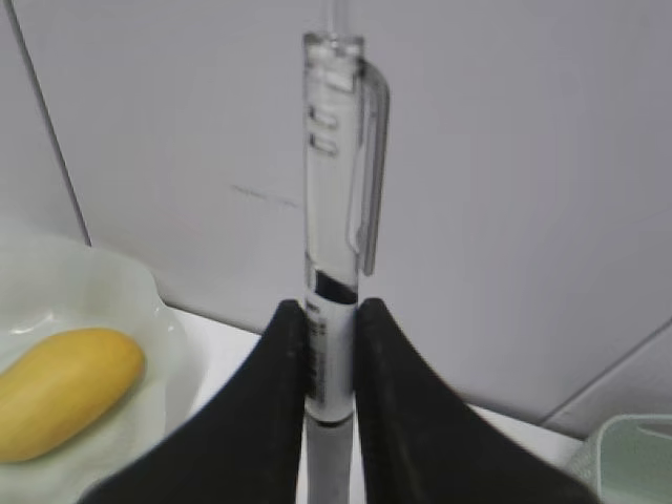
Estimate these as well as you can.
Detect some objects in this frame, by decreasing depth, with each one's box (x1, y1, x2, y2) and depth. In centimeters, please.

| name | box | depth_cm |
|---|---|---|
| white bowl | [0, 235, 201, 504] | 41.6 |
| light green container | [567, 415, 672, 504] | 36.7 |
| yellow mango | [0, 329, 144, 463] | 34.8 |

